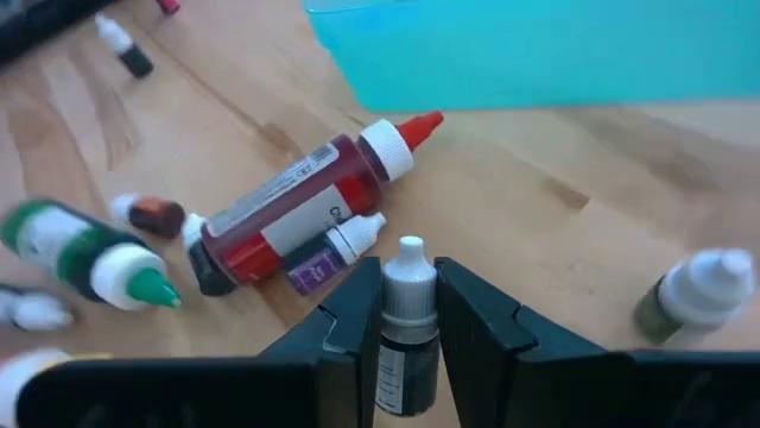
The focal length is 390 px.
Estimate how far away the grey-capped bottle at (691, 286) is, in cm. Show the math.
True span ≈ 2.0 cm
Endpoints: (679, 263), (714, 328)
Span in pixels = √((714 − 679)² + (328 − 263)²) = 74 px
Depth = focal length × true span ÷ span in pixels = 390 × 2.0 ÷ 74 = 10.5 cm
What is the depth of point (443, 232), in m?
0.174
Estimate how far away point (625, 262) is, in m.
0.147
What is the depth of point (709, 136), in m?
0.167
